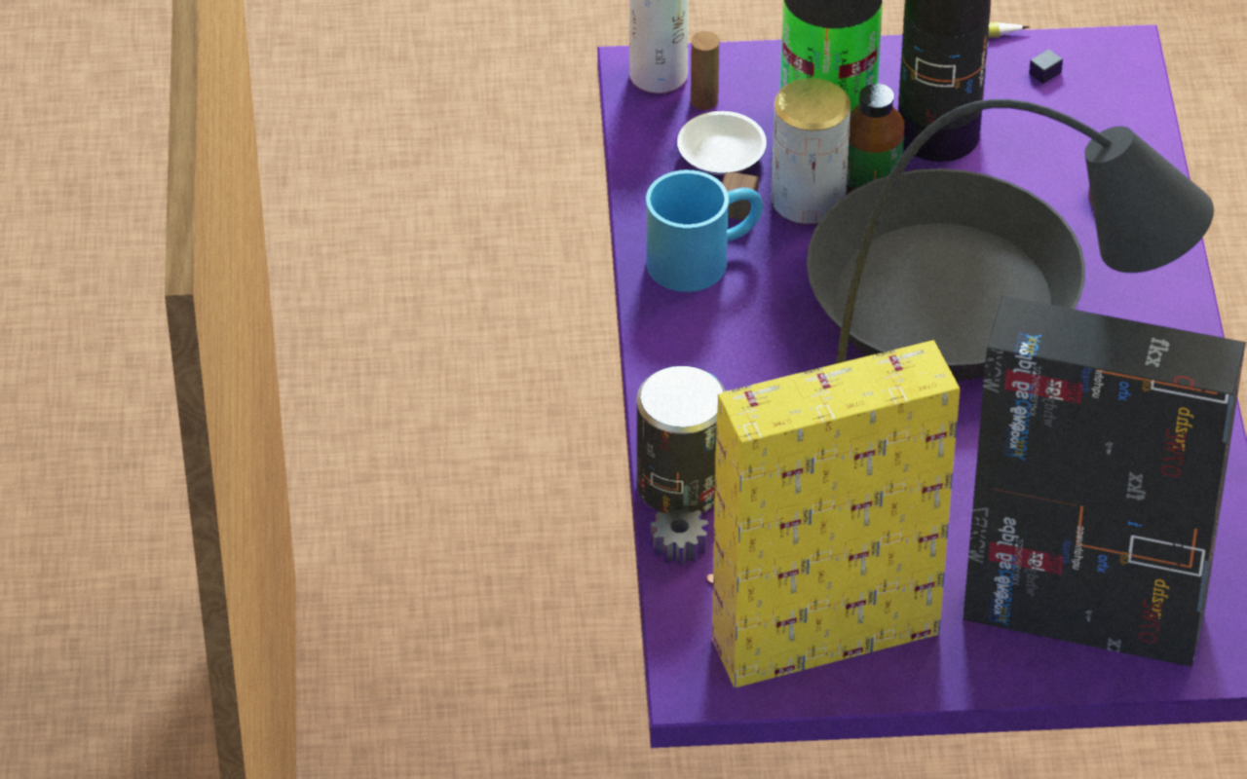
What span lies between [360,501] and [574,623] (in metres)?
0.286

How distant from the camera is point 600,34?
498.2cm

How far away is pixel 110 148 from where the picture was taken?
4848mm

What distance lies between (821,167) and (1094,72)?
33.6 centimetres

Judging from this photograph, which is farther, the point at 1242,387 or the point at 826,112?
the point at 1242,387

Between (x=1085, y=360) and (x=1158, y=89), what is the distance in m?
0.738

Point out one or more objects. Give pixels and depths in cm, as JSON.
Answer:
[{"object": "gear", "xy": [679, 535], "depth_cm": 341.8}, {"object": "pan", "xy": [942, 262], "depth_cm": 366.2}]

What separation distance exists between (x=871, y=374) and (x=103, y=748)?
133.6cm

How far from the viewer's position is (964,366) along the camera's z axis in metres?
3.527

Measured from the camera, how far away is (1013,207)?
3672 mm

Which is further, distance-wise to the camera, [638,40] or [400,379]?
[400,379]

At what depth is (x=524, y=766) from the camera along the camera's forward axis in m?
4.221

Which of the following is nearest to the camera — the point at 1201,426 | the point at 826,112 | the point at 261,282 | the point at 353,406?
the point at 1201,426

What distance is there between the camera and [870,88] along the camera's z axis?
366.1cm

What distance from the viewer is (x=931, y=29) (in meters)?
3.645

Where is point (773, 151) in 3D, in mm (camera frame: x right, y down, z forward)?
(131, -209, 3671)

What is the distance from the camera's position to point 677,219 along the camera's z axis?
367.2 centimetres

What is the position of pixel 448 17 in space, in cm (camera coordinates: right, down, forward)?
(-20.9, -44.6, 500.4)
